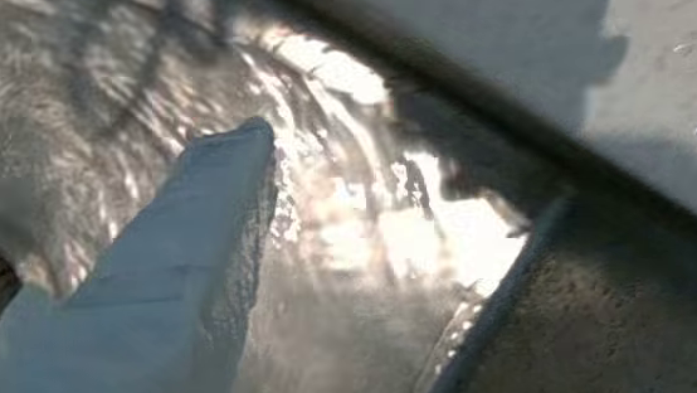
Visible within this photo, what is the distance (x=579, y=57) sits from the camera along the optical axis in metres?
0.219

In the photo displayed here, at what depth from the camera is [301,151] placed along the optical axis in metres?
0.448

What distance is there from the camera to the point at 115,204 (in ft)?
1.526

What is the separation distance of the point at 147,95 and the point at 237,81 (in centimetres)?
4.9

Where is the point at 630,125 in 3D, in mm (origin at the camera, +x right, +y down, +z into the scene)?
(80, -20, 223)

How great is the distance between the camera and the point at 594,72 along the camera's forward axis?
0.720 feet

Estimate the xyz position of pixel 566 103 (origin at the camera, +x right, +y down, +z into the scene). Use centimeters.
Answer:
(6.1, -2.6, 22.1)

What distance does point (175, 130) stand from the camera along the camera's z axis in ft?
1.482

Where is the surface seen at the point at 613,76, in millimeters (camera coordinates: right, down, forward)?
(74, -33, 220)

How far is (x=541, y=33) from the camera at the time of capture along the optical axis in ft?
0.714

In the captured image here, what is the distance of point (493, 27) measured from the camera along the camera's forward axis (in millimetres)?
217

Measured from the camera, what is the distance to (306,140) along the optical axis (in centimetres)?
44.7

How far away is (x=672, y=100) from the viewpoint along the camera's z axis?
0.221m
